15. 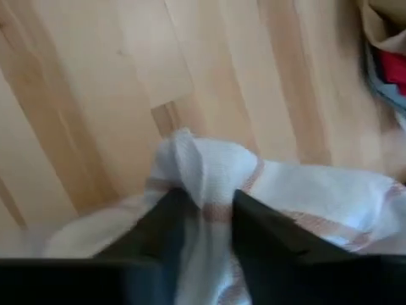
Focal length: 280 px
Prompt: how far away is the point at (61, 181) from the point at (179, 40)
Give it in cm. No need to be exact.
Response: 15 cm.

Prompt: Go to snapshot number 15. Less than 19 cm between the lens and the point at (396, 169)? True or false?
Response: False.

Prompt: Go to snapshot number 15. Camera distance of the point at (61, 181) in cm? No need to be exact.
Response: 21 cm.

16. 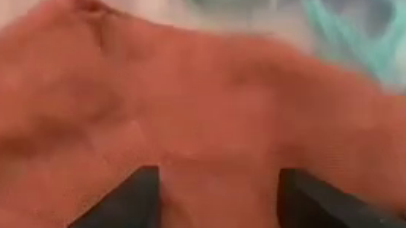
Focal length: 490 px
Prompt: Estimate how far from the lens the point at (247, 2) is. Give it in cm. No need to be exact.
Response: 22 cm.

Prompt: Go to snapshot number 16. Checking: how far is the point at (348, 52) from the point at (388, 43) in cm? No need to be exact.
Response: 2 cm.

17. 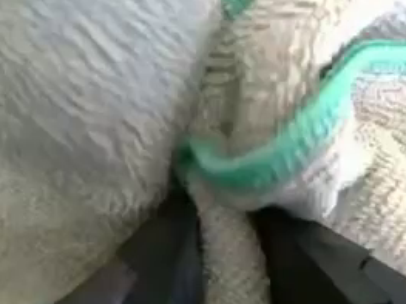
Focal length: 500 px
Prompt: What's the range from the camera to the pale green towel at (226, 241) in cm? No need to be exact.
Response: 9 cm.

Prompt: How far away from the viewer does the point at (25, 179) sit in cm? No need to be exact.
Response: 10 cm.

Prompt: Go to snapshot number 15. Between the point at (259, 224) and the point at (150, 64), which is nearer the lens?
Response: The point at (259, 224).

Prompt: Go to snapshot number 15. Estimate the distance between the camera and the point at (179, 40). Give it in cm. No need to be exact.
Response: 23 cm.

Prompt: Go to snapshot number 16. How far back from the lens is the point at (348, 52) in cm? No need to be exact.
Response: 19 cm.

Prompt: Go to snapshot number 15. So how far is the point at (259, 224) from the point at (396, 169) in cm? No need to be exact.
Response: 39 cm.

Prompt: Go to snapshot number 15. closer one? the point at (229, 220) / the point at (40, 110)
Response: The point at (229, 220).

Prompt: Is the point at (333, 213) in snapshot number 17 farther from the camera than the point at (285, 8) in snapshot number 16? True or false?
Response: False.

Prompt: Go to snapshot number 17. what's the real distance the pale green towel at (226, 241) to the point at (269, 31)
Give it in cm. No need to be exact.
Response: 4 cm.

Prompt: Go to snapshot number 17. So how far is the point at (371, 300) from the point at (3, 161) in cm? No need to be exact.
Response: 7 cm.

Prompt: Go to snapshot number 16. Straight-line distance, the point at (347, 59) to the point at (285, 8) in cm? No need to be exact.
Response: 5 cm.

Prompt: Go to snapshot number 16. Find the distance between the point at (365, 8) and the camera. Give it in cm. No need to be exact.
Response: 18 cm.

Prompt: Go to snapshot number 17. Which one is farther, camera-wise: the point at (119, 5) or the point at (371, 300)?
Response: The point at (119, 5).

